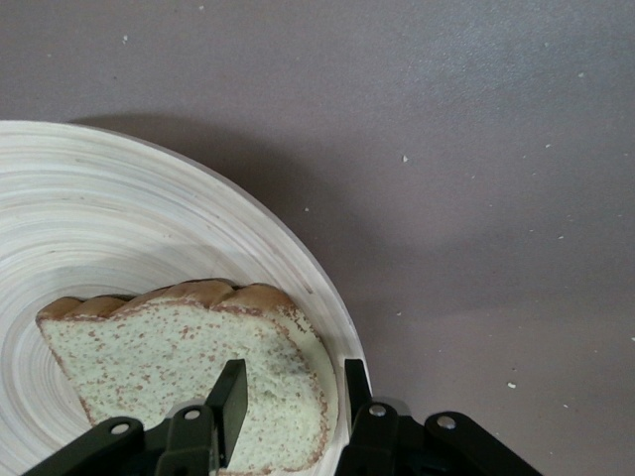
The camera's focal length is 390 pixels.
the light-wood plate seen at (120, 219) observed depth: 18 cm
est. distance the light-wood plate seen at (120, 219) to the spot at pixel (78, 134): 4 cm
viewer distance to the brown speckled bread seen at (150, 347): 18 cm
